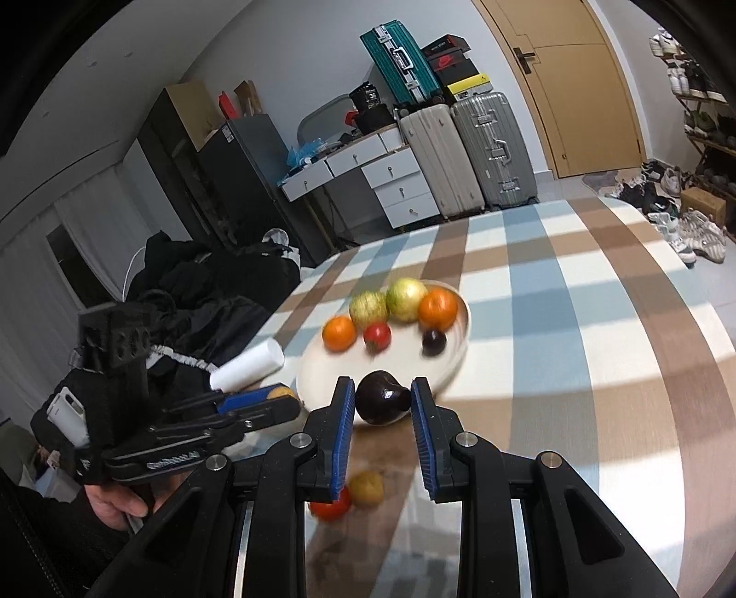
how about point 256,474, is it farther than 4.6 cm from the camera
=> yes
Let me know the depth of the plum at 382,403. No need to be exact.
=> It's roughly 12 cm from the lens.
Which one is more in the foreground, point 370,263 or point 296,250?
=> Point 370,263 is closest.
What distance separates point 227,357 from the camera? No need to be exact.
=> 70 cm or so.
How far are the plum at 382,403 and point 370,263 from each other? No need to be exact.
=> My estimate is 46 cm.
